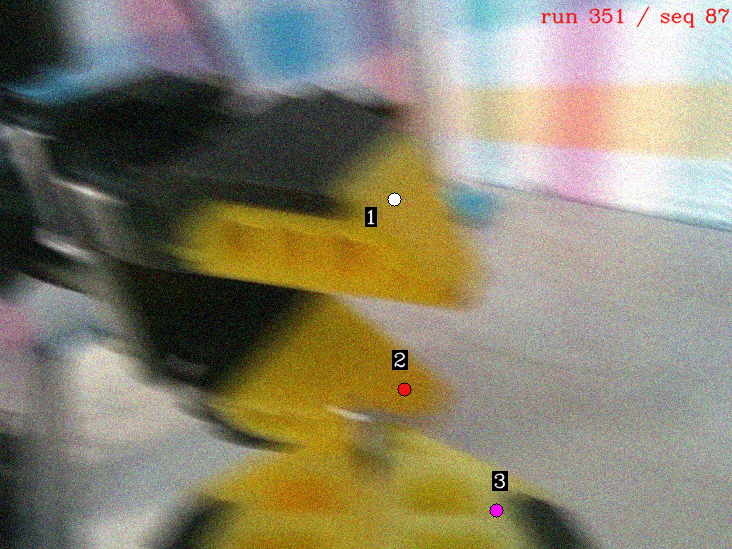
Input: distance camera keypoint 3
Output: Roughly 6.1 cm
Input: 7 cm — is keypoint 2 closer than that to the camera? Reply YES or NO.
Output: NO
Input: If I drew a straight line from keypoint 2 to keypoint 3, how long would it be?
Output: Roughly 7.6 cm
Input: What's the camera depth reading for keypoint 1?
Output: Roughly 9.0 cm
